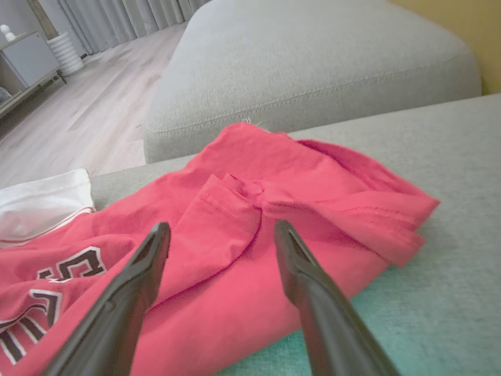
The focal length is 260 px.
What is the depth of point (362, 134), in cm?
22.3
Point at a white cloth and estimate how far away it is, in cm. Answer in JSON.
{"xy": [31, 208], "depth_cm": 22.5}
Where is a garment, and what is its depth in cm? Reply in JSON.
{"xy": [205, 330], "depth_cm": 11.8}
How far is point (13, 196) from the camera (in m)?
0.22
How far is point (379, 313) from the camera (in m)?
0.12
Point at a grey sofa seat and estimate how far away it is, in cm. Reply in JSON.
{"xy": [298, 64], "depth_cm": 40.1}
